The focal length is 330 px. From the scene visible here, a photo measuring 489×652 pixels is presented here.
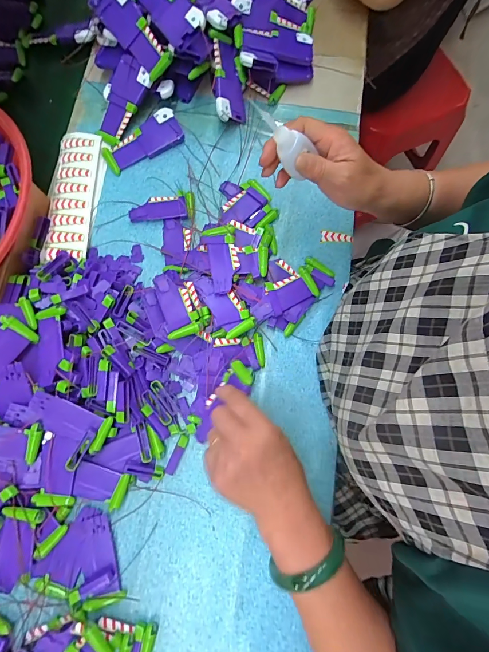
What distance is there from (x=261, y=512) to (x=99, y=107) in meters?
0.596

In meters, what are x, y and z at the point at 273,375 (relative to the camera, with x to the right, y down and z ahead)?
(0.037, 0.062, 0.422)

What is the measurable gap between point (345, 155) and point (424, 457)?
0.271 meters

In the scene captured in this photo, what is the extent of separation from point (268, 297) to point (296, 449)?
0.190 metres

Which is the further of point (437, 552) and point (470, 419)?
point (437, 552)

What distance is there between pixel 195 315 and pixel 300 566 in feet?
0.885

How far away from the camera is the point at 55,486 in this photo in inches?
14.49

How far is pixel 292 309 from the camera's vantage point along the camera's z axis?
0.420 m

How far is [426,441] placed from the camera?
0.219 metres

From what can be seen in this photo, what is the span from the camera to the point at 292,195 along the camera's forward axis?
18.52 inches

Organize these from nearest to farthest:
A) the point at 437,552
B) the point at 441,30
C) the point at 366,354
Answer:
the point at 437,552
the point at 366,354
the point at 441,30

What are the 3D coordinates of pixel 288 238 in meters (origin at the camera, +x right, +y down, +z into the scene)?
(0.062, -0.123, 0.459)

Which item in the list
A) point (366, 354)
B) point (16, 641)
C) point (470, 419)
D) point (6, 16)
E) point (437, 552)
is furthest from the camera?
point (6, 16)

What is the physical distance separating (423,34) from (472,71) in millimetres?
813

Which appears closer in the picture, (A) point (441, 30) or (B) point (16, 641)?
(B) point (16, 641)

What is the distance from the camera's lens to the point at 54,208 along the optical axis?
17.64 inches

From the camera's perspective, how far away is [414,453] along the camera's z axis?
8.96 inches

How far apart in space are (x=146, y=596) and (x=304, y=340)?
1.108 feet

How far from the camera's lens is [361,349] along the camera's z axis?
1.027 ft

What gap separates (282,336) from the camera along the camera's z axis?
0.431 metres

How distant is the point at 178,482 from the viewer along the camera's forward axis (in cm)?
39.8

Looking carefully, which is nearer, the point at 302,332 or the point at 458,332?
the point at 458,332

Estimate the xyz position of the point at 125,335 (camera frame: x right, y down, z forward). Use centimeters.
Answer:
(-14.9, 1.1, 41.4)
